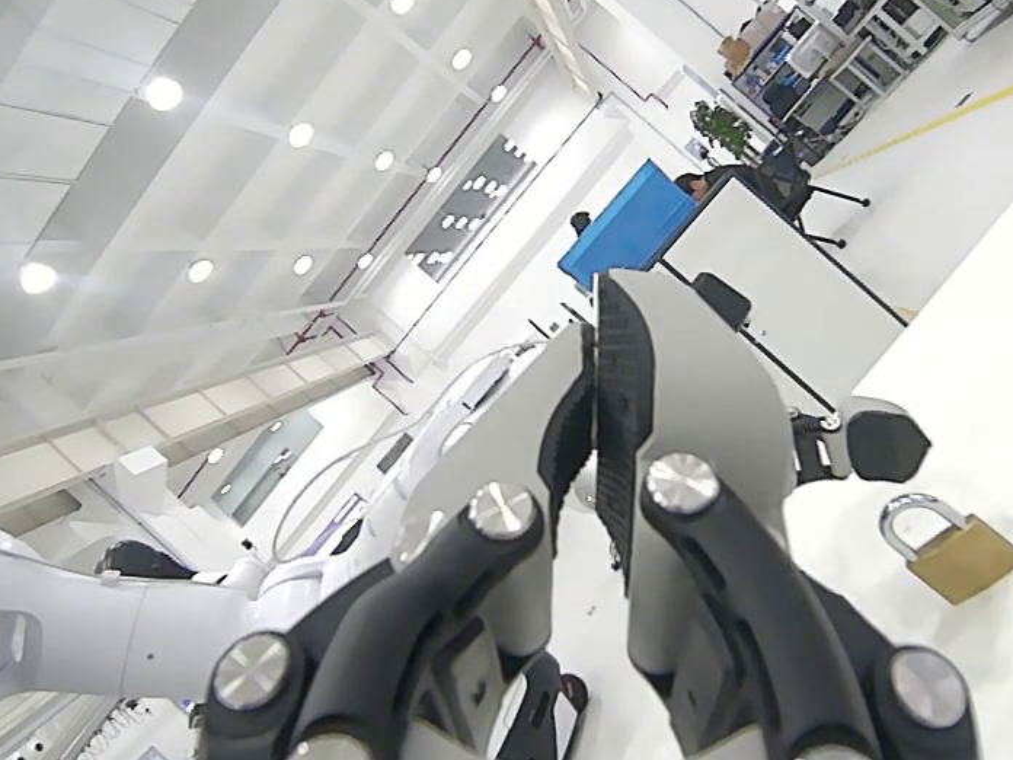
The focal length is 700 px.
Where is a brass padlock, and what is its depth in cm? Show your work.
Location: (964, 559)
Endpoints: (918, 578), (968, 515)
Span in the image = √((968 - 918)² + (578 - 515)²) = 80 px
Real span ≈ 4.1 cm
Depth = focal length · real span / span in the image = 700 · 4.1 / 80 = 35.9 cm
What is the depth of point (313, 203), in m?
5.68
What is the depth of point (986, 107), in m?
4.01
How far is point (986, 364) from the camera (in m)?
0.48
